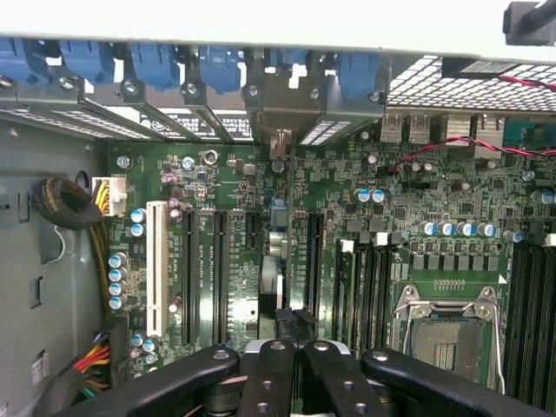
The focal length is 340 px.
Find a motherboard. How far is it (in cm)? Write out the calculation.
Location: (393, 249)
Edge pixels: (110, 247), (511, 262)
Span in the image = √((511 - 110)² + (262 - 247)²) = 401 px
Physical span ≈ 27.2 cm
Depth = focal length × physical span / span in the image = 340 × 27.2 / 401 = 23.1 cm
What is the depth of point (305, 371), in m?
0.102
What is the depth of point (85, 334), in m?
0.210
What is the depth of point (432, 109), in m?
0.189
